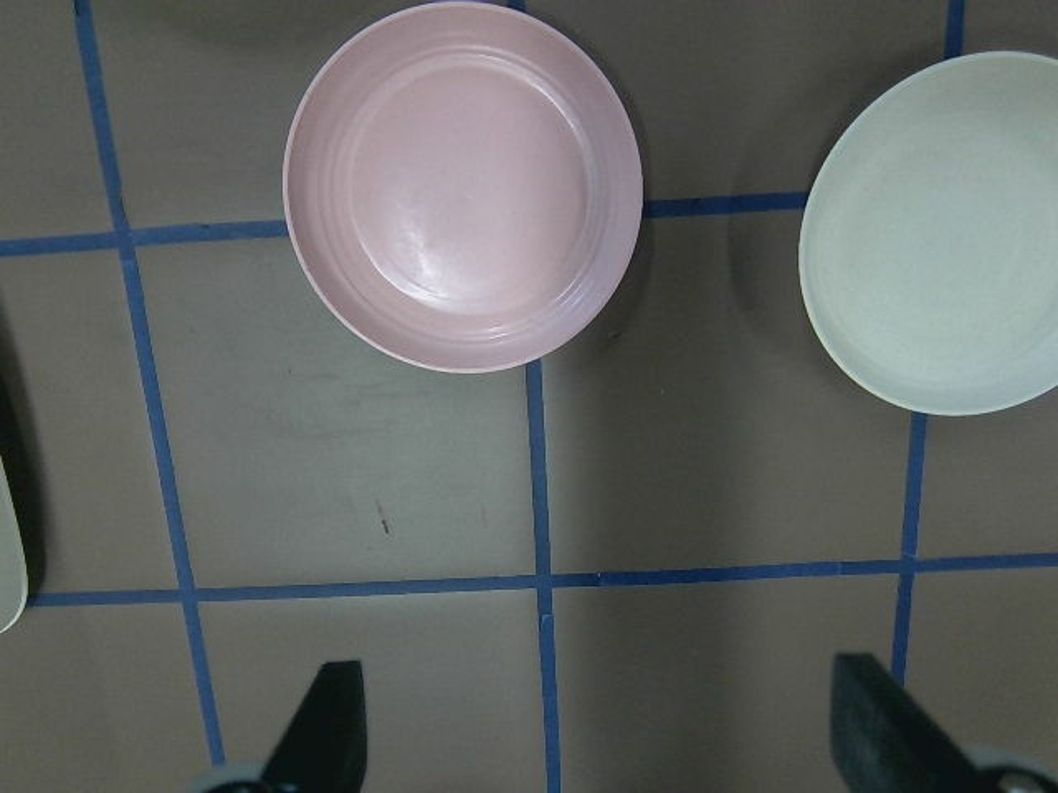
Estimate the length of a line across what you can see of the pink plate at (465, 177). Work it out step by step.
True size ≈ 20.4 cm
Edges: (285, 186), (642, 186)
Size in pixels = 642 − 285 = 357 px
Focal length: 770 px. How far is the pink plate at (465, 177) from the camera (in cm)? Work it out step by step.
Distance = focal length × true size / size in pixels = 770 × 20.4 / 357 = 44.0 cm
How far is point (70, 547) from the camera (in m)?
0.53
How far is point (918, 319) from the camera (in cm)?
46.3
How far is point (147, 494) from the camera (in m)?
0.52
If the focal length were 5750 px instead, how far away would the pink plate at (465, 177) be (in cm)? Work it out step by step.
Distance = focal length × true size / size in pixels = 5750 × 20.4 / 357 = 328.6 cm
